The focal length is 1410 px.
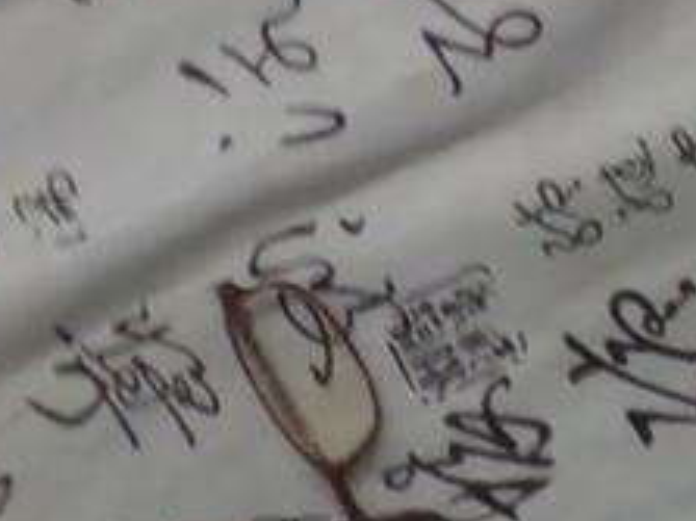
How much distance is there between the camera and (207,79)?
34.6 centimetres

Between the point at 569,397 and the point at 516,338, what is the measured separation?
0.02 metres

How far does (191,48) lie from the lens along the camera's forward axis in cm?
34.5

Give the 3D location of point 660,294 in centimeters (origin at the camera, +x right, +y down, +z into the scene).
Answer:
(7.8, 0.8, 35.6)

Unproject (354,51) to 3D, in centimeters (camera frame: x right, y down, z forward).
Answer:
(0.2, -5.1, 34.4)

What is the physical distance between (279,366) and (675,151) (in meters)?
0.11

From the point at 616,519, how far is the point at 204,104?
14.9cm

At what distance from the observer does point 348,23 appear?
1.126ft

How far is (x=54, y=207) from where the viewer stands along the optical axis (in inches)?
13.88

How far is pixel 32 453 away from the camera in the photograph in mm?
366

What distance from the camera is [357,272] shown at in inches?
14.04

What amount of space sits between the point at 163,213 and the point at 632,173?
0.12 m

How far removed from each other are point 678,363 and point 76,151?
16.0cm

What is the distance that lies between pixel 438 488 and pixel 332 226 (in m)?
0.07

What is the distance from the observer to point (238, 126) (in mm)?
348

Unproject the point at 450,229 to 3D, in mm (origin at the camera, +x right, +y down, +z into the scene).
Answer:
(26, -8, 354)

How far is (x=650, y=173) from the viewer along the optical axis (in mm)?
350

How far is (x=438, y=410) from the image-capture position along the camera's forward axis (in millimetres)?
363
